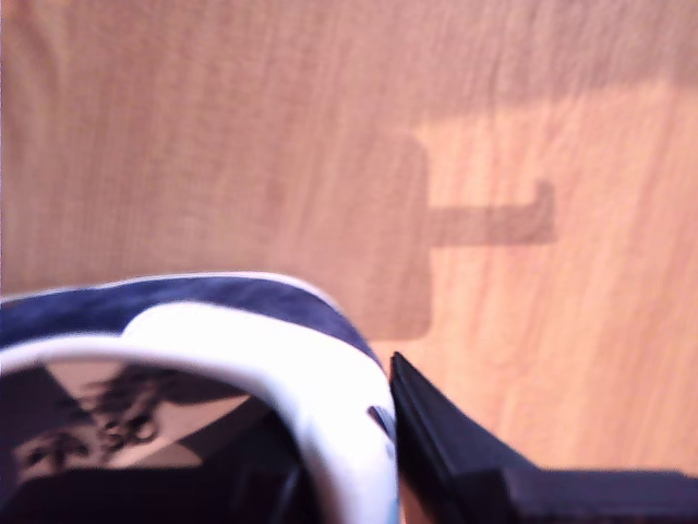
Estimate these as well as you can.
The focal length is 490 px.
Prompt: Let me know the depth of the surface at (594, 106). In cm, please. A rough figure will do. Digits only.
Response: 18

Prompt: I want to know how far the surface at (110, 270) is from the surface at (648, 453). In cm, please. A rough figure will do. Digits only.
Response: 21

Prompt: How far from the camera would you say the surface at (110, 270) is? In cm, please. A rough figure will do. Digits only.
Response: 17

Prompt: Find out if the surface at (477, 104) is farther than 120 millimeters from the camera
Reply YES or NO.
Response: YES

